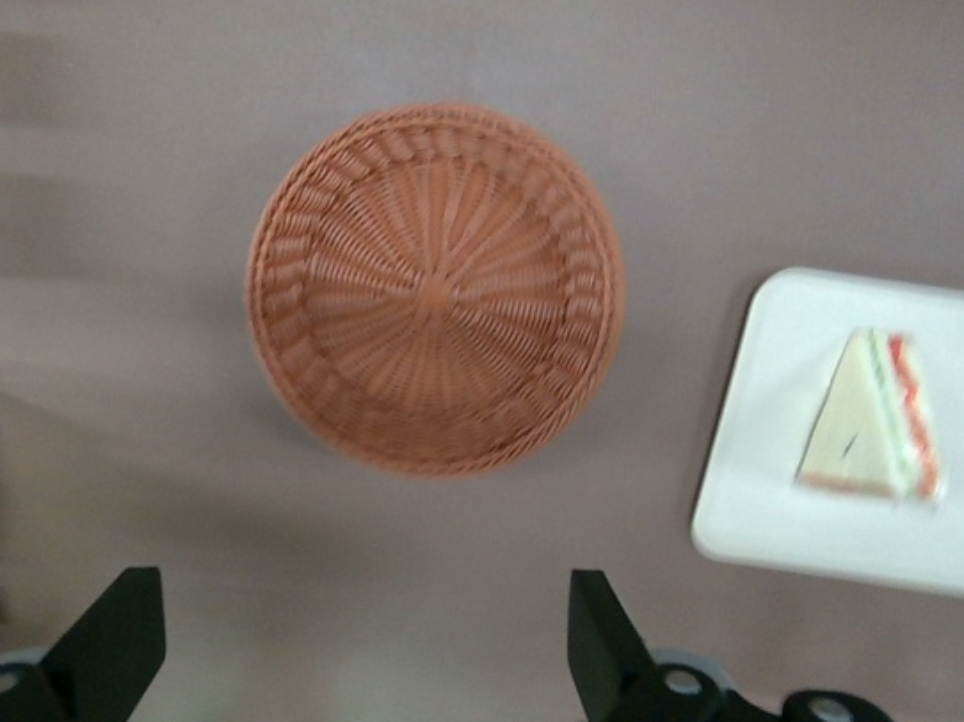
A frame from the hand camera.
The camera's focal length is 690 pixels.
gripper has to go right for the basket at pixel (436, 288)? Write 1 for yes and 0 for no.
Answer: 1
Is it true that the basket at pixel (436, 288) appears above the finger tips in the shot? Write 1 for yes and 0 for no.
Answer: 1
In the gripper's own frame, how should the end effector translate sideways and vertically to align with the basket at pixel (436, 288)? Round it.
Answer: 3 cm to the right, then 4 cm up
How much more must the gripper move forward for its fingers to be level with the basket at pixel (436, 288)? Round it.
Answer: 42 cm
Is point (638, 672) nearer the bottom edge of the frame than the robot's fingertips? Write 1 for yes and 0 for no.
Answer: 1
